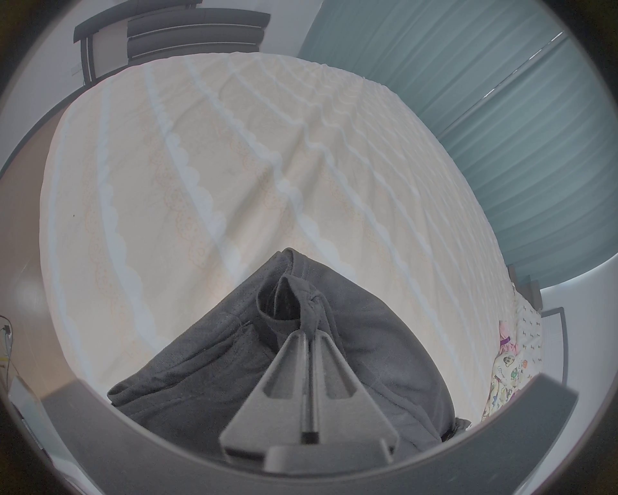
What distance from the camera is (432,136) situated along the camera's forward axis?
2.250ft

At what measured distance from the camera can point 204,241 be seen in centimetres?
11.2

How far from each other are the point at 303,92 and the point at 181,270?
0.37m

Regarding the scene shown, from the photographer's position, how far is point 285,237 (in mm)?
141

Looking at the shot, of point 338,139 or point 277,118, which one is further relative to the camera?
point 338,139

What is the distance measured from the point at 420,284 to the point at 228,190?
253 millimetres

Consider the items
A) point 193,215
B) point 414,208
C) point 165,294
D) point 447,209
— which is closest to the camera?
point 165,294

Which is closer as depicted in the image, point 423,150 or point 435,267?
point 435,267

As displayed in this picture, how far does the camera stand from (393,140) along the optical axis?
333mm

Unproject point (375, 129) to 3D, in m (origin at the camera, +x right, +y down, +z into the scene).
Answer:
(0.155, -0.271, 0.318)

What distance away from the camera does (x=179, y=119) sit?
0.439 ft

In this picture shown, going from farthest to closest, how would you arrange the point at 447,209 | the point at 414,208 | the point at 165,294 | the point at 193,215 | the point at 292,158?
1. the point at 447,209
2. the point at 414,208
3. the point at 292,158
4. the point at 193,215
5. the point at 165,294

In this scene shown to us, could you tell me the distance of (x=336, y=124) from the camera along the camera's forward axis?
0.24 meters

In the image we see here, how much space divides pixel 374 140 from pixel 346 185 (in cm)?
18.2

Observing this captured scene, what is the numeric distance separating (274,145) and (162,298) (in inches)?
7.14

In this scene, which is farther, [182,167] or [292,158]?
[292,158]

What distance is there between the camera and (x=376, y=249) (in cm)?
18.1

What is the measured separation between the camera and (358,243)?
0.17 m

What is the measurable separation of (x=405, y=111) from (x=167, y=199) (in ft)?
3.37

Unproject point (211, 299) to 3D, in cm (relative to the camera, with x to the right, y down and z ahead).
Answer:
(-6.6, 3.6, 10.3)

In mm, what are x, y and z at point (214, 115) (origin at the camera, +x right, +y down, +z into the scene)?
(-115, -162, 156)

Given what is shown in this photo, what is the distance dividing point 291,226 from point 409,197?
23.2 cm

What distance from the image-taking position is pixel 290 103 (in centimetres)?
22.5
